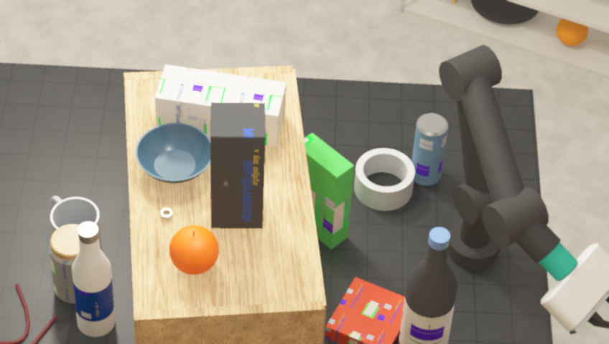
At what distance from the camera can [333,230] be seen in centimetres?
277.8

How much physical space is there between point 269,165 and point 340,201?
243mm

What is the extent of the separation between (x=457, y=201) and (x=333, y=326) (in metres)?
0.29

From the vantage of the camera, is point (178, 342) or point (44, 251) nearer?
point (178, 342)

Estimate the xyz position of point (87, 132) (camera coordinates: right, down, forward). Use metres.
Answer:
(-0.382, -0.070, 2.969)

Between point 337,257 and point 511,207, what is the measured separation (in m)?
0.43

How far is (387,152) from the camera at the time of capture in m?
2.90

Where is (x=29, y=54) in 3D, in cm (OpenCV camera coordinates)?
(-65.0, -27.8, 400.3)

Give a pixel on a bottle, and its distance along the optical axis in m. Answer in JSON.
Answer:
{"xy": [429, 295], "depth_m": 2.508}

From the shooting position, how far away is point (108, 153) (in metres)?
2.94

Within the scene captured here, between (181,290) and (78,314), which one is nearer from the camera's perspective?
(181,290)

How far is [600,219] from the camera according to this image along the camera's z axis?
146.81 inches

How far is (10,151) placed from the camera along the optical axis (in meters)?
2.93

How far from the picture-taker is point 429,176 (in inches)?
113.90

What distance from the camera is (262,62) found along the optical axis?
401.5 centimetres

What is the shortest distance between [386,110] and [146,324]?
851 millimetres

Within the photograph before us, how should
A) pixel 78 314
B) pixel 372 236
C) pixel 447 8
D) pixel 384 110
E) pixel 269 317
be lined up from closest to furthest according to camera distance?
pixel 269 317
pixel 78 314
pixel 372 236
pixel 384 110
pixel 447 8

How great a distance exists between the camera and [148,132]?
2516 mm
